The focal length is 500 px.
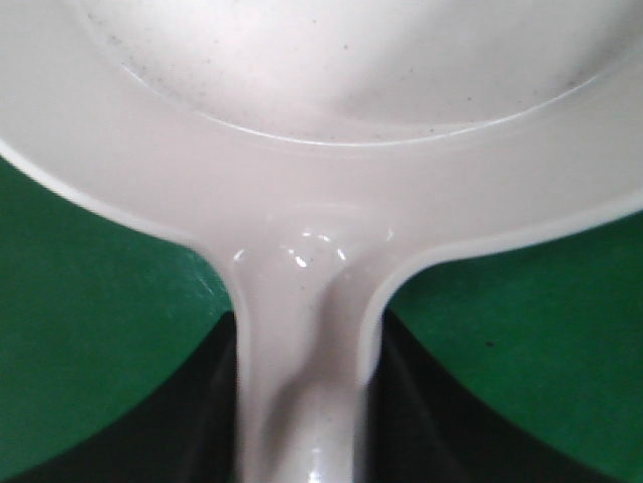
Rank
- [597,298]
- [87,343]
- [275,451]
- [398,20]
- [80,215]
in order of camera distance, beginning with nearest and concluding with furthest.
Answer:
[275,451] < [398,20] < [597,298] < [80,215] < [87,343]

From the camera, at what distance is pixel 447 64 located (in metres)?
0.121

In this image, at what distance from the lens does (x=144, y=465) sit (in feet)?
0.209

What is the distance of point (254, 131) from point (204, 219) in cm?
4.7

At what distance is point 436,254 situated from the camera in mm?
101

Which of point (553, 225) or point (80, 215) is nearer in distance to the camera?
point (553, 225)

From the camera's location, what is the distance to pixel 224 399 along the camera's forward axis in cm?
8.2

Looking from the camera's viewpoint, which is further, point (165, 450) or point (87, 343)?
point (87, 343)

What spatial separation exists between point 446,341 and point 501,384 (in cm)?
2.6

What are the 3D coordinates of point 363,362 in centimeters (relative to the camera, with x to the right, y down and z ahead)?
(0.8, 2.2, 9.2)

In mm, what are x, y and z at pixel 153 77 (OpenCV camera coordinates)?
(-51, -50, 149)

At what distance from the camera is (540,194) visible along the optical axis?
108 millimetres

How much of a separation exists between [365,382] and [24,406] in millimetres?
223

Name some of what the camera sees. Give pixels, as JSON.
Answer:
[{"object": "handle", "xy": [301, 383]}]

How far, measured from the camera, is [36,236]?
20.4 cm

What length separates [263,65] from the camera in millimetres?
144

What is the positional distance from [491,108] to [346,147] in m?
0.042

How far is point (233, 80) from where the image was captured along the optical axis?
0.481 feet
